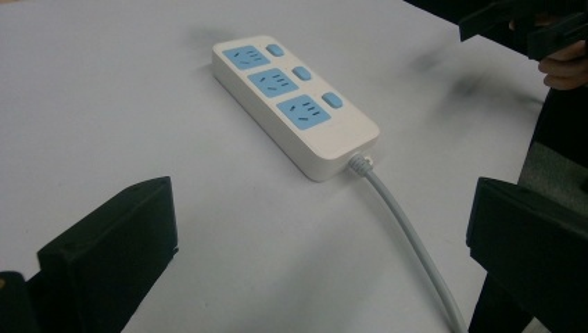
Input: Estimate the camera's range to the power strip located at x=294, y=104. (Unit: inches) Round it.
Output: 10
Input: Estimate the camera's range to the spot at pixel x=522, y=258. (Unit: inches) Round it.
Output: 3
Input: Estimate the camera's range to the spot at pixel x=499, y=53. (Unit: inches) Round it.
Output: 19
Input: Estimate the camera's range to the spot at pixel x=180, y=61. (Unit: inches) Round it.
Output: 12
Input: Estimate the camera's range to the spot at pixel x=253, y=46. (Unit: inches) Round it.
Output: 12
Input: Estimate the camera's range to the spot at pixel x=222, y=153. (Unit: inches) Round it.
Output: 9
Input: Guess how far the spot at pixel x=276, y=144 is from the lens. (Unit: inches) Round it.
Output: 10
